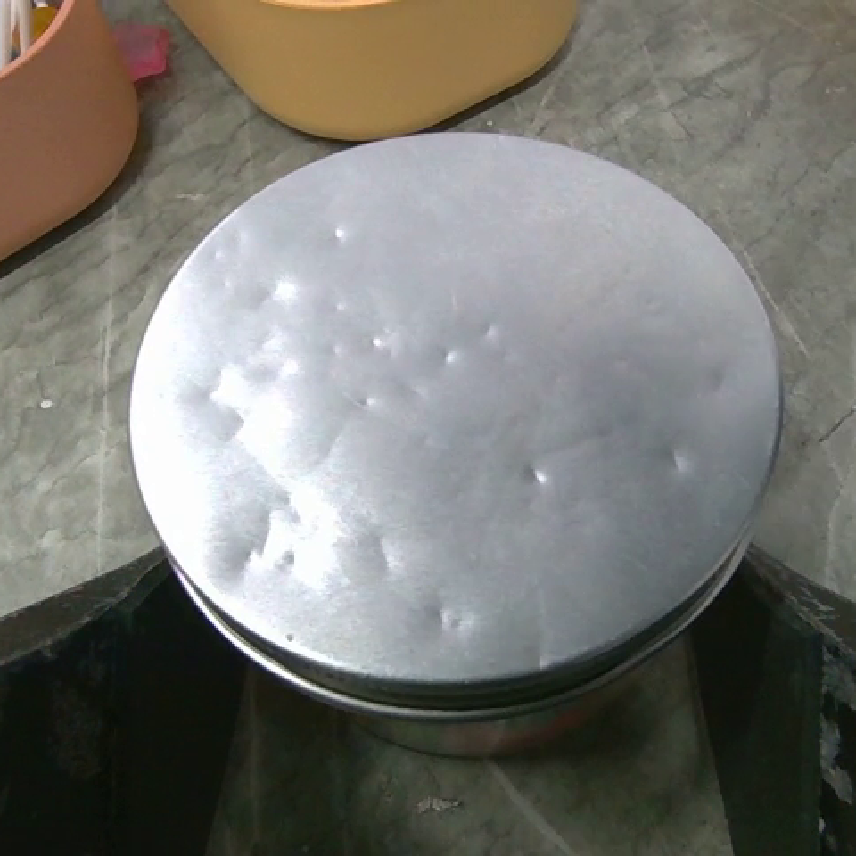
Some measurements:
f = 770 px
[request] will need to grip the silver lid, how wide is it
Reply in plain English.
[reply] The width across the silver lid works out to 78 mm.
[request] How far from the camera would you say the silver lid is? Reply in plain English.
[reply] Measured from the camera, the silver lid is 93 mm away.
